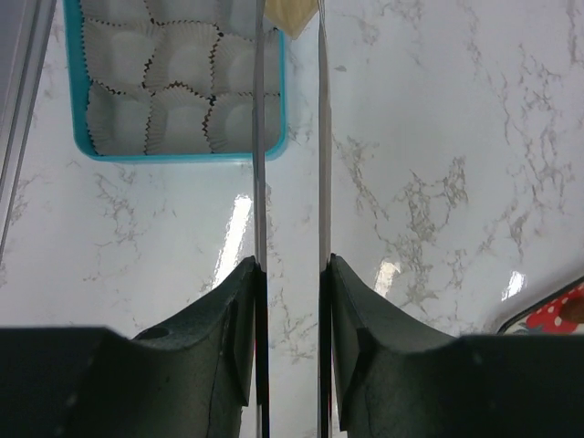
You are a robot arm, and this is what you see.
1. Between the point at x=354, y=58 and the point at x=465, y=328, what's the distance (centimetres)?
Around 30.2 cm.
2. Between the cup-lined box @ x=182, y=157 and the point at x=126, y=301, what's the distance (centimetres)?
Around 18.0 cm.
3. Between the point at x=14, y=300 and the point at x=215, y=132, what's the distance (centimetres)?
Around 28.9 cm.
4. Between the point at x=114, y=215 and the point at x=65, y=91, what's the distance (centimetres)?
Around 13.4 cm.
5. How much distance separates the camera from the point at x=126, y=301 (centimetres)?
Around 38.1 cm.
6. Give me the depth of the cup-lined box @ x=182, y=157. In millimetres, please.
Around 307 mm.
